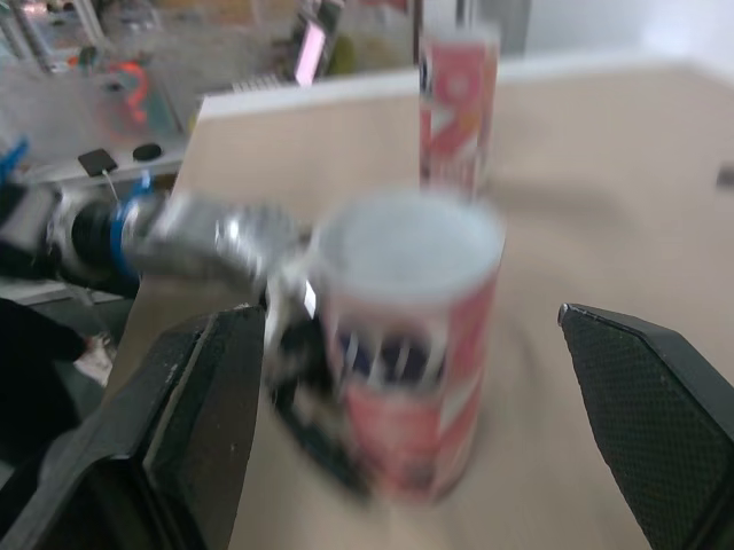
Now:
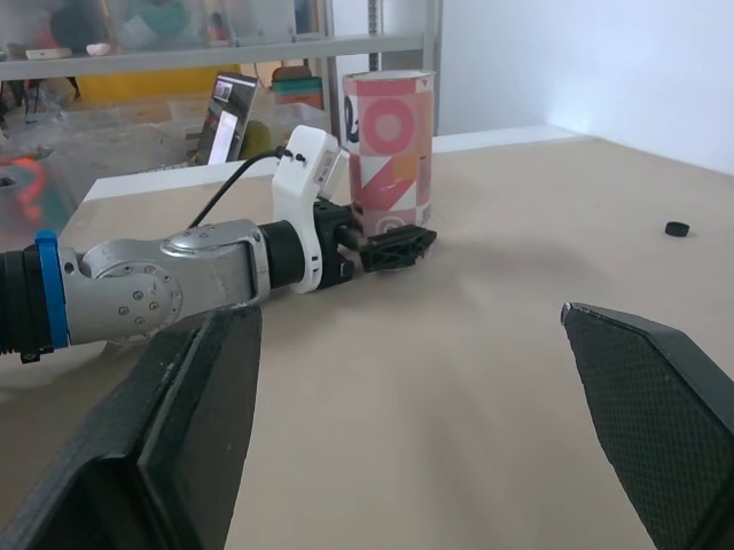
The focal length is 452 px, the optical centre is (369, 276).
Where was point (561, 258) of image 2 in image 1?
[602, 206]
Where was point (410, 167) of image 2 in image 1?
[473, 122]
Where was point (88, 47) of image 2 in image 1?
out of view
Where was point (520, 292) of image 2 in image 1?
[555, 236]
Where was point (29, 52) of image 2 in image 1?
out of view
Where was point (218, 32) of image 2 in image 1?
out of view
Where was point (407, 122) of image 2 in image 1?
[474, 82]
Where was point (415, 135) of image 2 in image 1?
[481, 94]
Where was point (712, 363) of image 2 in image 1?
on the gripper
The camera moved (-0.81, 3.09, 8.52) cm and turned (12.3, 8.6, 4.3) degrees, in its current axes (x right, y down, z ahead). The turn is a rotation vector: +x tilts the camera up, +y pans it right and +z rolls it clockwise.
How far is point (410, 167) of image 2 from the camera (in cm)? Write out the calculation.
Match in image 1: (473, 122)
Lens distortion: small
Without the rotation = (473, 122) rotated by (-12.3, -8.6, -4.3) degrees = (393, 222)
Disparity in y = 222 − 167 = 55 px
Pixels from centre = 222 − 276 = -54 px
Depth = (focal length × move down − pixels from centre × move ahead) / disparity = (452 × 3.09 − (-54) × 8.52) / 55 = (1396.68 − (-460.08)) / 55 = 1856.76 / 55 = 33.8 cm
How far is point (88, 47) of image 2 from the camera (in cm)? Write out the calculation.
Match in image 1: out of view, so can't triangulate
Depth by eye ≈ 88.4 cm
